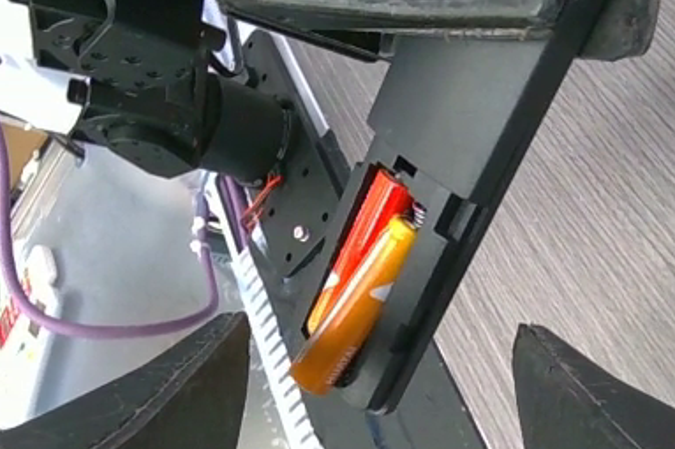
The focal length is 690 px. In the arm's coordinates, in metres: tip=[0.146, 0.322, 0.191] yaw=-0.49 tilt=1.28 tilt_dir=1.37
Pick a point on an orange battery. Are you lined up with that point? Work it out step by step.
Orange battery: pixel (353, 305)
Where the gripper would land if it went straight down: (379, 332)
Error right in the image ~ 0.001 m
Error up in the image ~ 0.005 m
Image right, in the arm's axes = (cos(yaw), sin(yaw)) = (cos(-0.49), sin(-0.49)) = (0.882, -0.471)
Image up, in the arm's axes = (-sin(yaw), cos(yaw)) = (0.471, 0.882)
Move = error right * image right + error up * image up = 0.001 * (0.882, -0.471) + 0.005 * (0.471, 0.882) = (0.003, 0.004) m
Goal = tip + move = (0.146, 0.322) + (0.003, 0.004) = (0.149, 0.326) m
Distance to move = sqrt(0.003**2 + 0.004**2) = 0.005 m
Lined up (within 0.02 m)? 0.005 < 0.02, so yes
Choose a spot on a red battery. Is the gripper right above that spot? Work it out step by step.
Red battery: pixel (367, 229)
Where the gripper would land if it went straight down: (379, 332)
Error right in the image ~ 0.002 m
Error up in the image ~ 0.022 m
Image right, in the arm's axes = (cos(yaw), sin(yaw)) = (cos(-0.49), sin(-0.49)) = (0.882, -0.471)
Image up, in the arm's axes = (-sin(yaw), cos(yaw)) = (0.471, 0.882)
Move = error right * image right + error up * image up = 0.002 * (0.882, -0.471) + 0.022 * (0.471, 0.882) = (0.012, 0.018) m
Goal = tip + move = (0.146, 0.322) + (0.012, 0.018) = (0.158, 0.340) m
Distance to move = sqrt(0.012**2 + 0.018**2) = 0.022 m
Lined up (within 0.02 m)? 0.022 >= 0.02, so no
